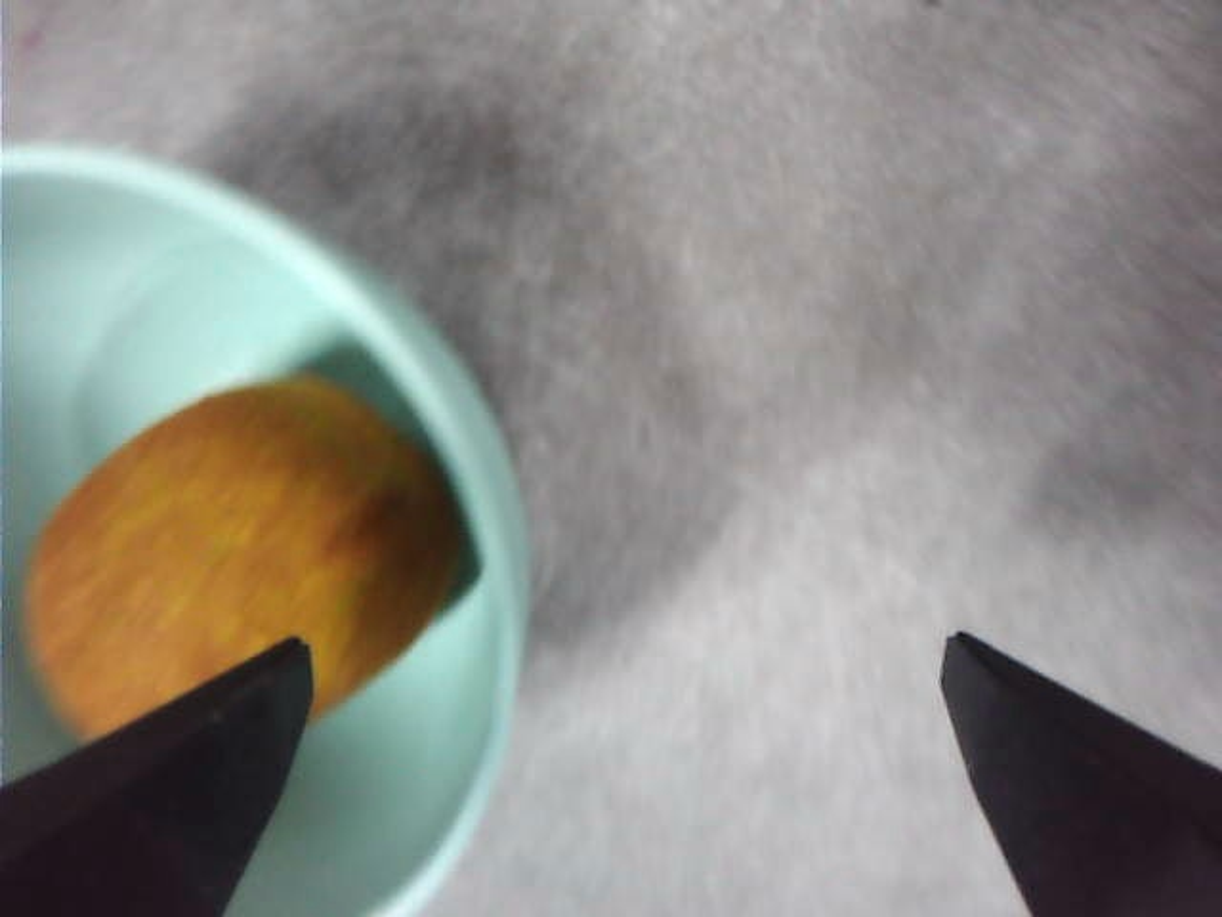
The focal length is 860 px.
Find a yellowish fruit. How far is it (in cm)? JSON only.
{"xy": [237, 554], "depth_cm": 12.4}
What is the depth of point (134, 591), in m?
0.124
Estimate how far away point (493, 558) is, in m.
0.115
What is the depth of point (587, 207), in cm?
15.2
